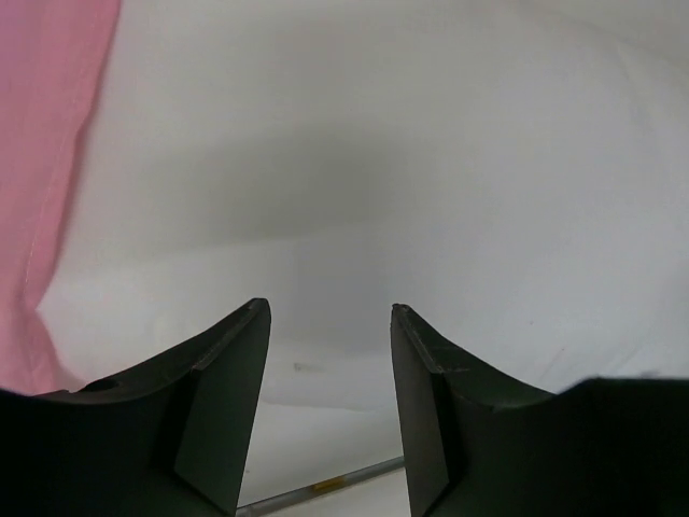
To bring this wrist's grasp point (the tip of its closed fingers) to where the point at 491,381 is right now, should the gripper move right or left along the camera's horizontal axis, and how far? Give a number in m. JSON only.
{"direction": "right", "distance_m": 0.033}

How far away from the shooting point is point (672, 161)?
1.493ft

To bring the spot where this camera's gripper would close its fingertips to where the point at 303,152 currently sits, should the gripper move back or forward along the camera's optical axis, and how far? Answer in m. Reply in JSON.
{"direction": "forward", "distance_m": 0.203}

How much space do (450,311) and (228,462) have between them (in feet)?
1.21

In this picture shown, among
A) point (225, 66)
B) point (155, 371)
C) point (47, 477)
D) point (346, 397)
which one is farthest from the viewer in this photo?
point (346, 397)

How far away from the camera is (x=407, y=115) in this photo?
1.205 feet

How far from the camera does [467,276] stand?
434 mm

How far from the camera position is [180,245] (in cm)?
35.5

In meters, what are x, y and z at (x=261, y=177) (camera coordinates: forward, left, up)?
(0.351, 0.069, 0.071)

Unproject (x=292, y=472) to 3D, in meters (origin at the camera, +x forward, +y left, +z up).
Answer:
(0.459, 0.057, -0.229)

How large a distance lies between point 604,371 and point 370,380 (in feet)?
1.03

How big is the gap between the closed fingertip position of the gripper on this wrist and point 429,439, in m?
0.07

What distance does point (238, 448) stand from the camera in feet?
0.37

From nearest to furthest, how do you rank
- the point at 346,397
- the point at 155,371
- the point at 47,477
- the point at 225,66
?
the point at 47,477
the point at 155,371
the point at 225,66
the point at 346,397

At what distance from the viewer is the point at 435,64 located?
36.0 centimetres

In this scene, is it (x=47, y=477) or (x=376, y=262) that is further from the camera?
(x=376, y=262)

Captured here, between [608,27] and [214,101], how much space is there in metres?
0.36

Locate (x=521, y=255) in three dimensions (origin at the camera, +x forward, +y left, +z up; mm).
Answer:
(444, -186, 7)

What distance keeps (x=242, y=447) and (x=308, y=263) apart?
0.889 feet

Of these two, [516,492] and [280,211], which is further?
[280,211]

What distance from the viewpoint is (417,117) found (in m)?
0.37

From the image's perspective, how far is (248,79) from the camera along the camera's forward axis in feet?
1.07

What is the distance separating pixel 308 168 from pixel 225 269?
11.3 cm

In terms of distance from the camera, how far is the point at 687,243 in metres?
0.50

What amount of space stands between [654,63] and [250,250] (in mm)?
431

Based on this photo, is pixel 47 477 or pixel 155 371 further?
pixel 155 371

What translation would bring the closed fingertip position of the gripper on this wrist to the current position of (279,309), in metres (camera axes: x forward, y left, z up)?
(0.242, 0.054, -0.027)
